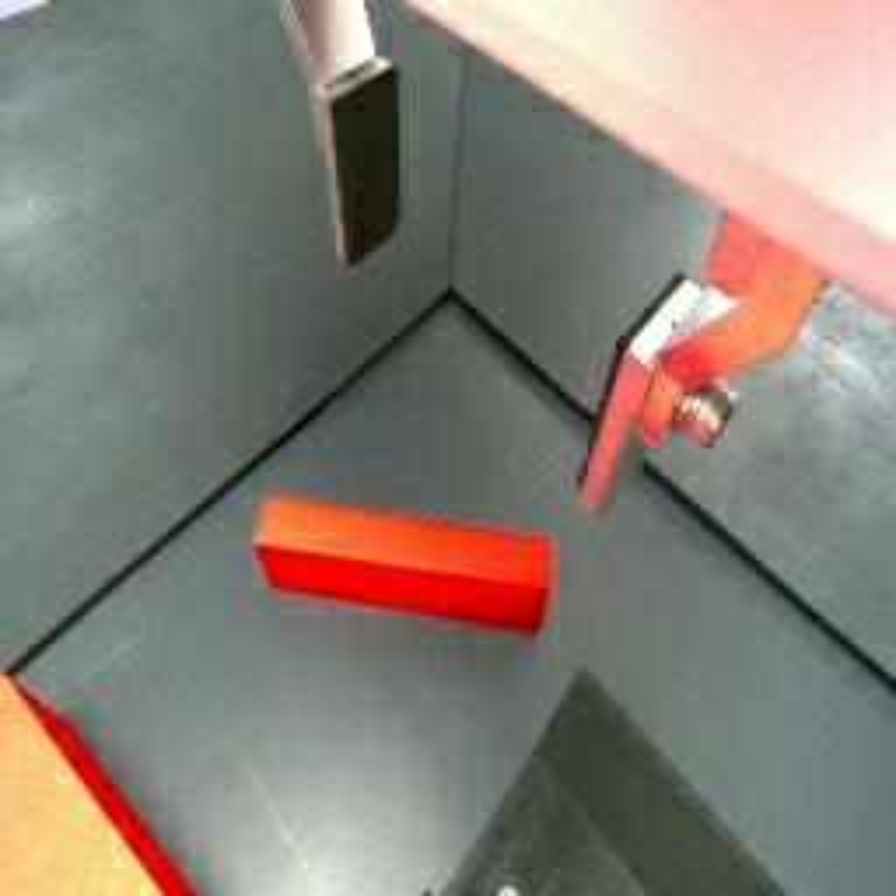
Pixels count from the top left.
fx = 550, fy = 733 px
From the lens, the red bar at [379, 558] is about 27 cm away.
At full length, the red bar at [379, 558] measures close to 15 cm.
